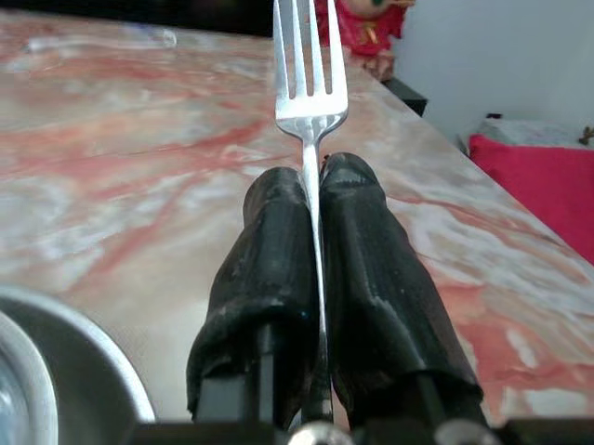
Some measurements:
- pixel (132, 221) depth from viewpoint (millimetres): 244
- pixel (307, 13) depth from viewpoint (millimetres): 132
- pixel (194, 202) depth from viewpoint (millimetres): 270
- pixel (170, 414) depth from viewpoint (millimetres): 153
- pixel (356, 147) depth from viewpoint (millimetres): 389
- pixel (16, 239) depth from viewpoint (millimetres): 219
